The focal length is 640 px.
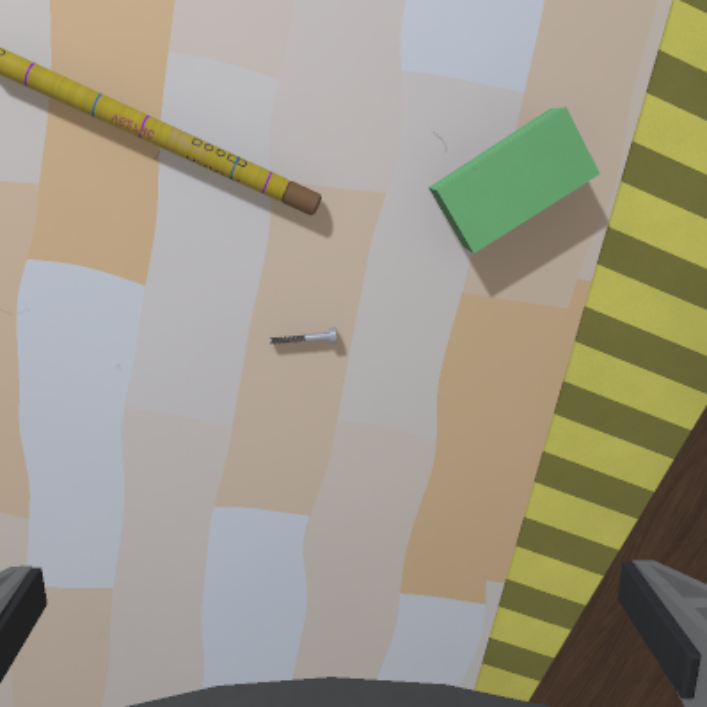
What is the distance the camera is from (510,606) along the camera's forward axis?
28.5 cm

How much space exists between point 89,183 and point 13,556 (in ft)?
0.501

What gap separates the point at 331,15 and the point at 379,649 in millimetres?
251

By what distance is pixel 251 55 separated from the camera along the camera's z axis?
0.672 ft

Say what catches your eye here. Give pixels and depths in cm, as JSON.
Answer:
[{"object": "pen", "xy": [142, 127], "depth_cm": 20.1}, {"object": "block", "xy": [516, 178], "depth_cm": 21.3}, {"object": "bolt", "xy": [306, 338], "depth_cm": 23.3}]

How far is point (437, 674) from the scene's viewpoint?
0.959 feet

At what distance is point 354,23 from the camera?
205 mm

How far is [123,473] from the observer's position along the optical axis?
247 mm

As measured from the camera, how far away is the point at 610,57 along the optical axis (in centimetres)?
21.7

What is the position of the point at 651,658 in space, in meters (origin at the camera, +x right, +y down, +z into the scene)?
(0.547, 0.560, 1.259)

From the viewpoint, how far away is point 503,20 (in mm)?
209

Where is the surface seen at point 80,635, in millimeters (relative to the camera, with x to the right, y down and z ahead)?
(-115, 117, 269)

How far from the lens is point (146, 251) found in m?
0.221
